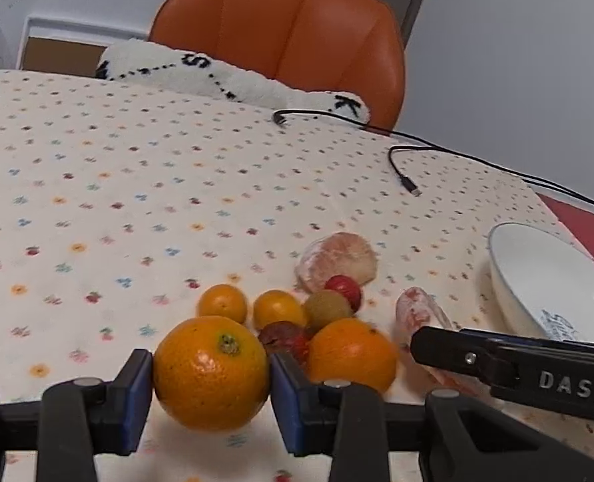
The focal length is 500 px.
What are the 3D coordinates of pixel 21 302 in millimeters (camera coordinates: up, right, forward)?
(-29, -129, 208)

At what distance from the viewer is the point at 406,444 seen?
103mm

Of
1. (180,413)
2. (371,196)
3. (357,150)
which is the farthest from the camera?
(357,150)

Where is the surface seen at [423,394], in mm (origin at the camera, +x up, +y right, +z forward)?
(-82, 70, 254)

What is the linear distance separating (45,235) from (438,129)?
5.092 ft

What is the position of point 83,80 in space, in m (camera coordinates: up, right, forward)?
(0.170, -0.217, 0.464)

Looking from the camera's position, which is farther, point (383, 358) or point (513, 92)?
point (513, 92)

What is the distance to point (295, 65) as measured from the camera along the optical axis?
0.922 m

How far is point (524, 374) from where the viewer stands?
16.8 cm

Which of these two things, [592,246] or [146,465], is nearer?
[146,465]

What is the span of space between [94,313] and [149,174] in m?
0.152

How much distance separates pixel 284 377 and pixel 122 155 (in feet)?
0.920

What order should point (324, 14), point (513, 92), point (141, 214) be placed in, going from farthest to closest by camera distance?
1. point (513, 92)
2. point (324, 14)
3. point (141, 214)

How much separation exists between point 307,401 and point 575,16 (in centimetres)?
139.6

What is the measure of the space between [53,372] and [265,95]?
2.342ft

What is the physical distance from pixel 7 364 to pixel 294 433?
139 millimetres

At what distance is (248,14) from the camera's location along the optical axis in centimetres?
87.4

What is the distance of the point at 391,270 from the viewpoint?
0.352 metres

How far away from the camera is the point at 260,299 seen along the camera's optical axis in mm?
251

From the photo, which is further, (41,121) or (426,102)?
(426,102)

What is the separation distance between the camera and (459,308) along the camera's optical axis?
34.4 centimetres

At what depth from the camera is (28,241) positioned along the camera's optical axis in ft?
0.801

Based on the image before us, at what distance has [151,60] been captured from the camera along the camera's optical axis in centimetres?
77.6
